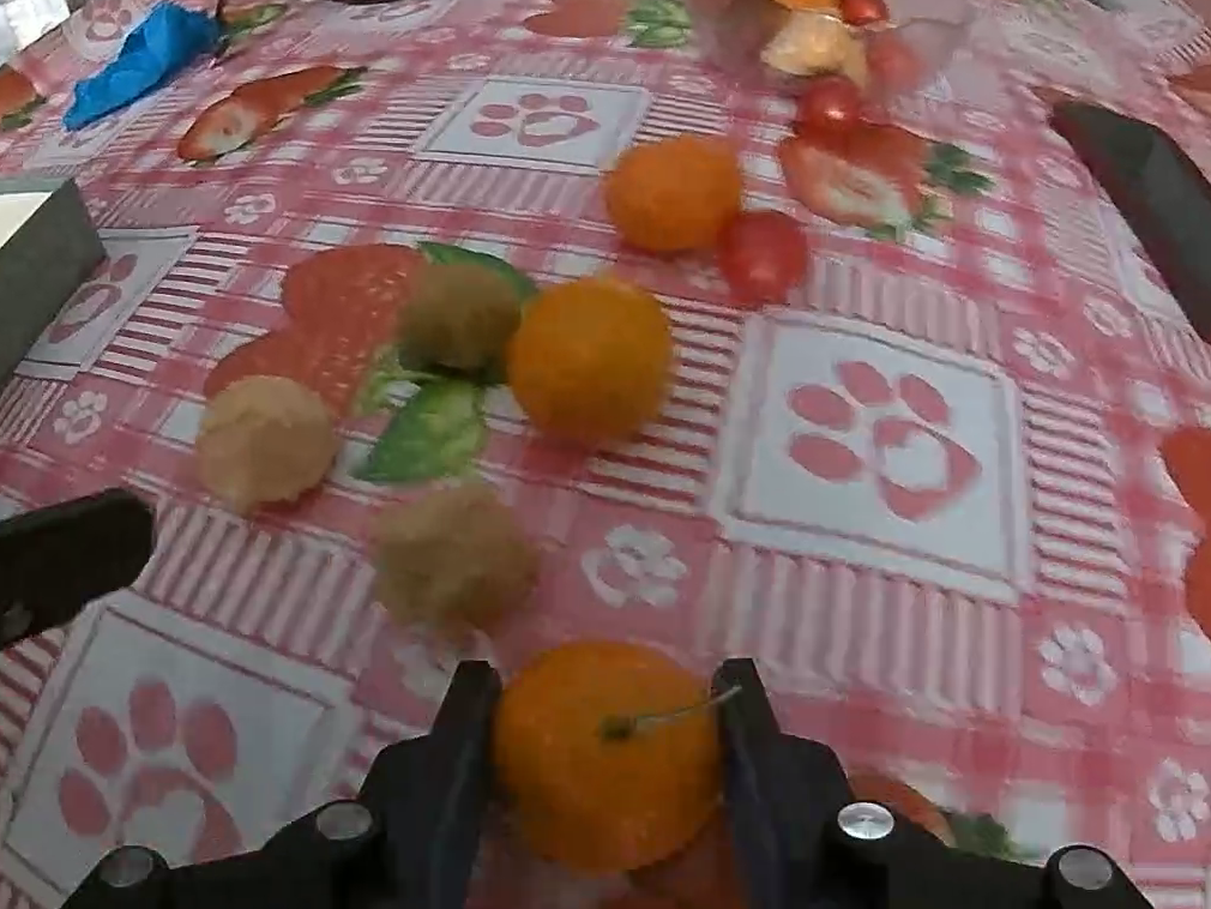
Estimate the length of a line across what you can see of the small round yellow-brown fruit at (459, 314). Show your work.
Real size ≈ 2.5 cm
Endpoints: (452, 369), (466, 264)
Size in pixels = √((466 - 452)² + (369 - 264)²) = 106 px
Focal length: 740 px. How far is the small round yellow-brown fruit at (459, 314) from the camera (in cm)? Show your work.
Distance from the camera = focal length · real size / size in pixels = 740 · 2.5 / 106 = 17.5 cm
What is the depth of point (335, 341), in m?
0.181
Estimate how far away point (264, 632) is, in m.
0.135
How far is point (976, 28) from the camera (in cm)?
34.1
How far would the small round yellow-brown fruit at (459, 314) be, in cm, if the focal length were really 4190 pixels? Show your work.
Distance from the camera = focal length · real size / size in pixels = 4190 · 2.5 / 106 = 98.8 cm
